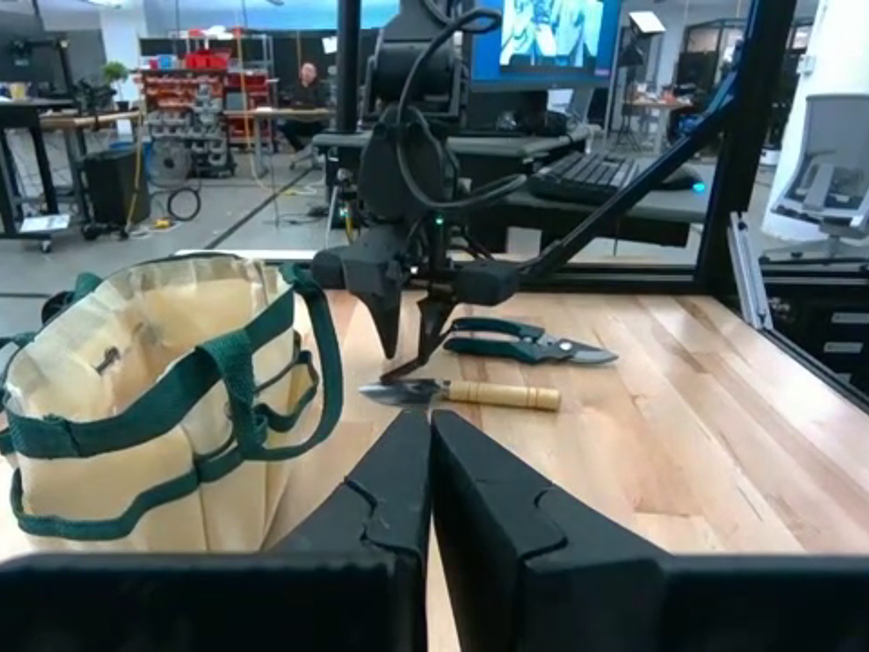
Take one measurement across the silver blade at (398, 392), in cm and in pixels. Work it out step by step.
Physical size: about 7.1 cm
Endpoints: (361, 392), (440, 392)
Size in the image = 440 - 361 = 79 px
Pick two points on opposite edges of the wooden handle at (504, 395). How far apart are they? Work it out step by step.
Physical size: about 9.3 cm
Endpoints: (449, 390), (559, 400)
Size in the image = sqrt((559 - 449)^2 + (400 - 390)^2) = 110 px
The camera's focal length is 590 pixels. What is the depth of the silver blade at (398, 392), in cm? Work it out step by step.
Distance = focal length * physical size / size in the image = 590 * 7.1 / 79 = 53.0 cm
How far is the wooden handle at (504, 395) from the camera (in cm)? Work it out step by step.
Distance = focal length * physical size / size in the image = 590 * 9.3 / 110 = 49.9 cm
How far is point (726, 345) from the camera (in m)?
0.616
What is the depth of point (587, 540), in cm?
6.0
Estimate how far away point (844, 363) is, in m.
0.837
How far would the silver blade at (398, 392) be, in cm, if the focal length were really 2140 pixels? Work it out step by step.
Distance = focal length * physical size / size in the image = 2140 * 7.1 / 79 = 192.3 cm
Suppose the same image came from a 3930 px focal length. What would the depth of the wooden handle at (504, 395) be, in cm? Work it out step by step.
Distance = focal length * physical size / size in the image = 3930 * 9.3 / 110 = 332.3 cm
